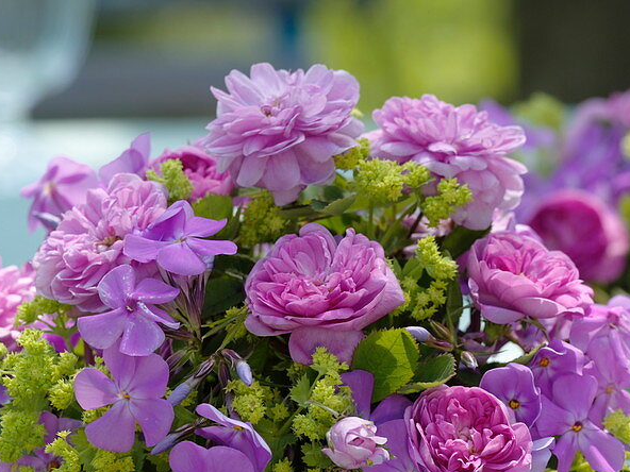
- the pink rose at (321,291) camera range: 693 millimeters
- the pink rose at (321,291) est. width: 49 millimeters
